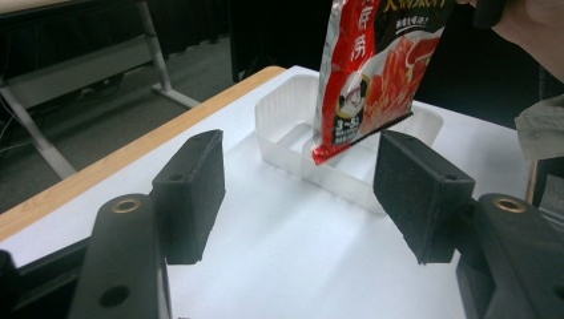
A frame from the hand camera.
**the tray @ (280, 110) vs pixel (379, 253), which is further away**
The tray @ (280, 110) is the more distant one.

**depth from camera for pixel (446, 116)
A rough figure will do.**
Looks like 557 millimetres.

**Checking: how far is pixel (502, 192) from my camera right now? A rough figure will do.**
The depth is 409 millimetres.

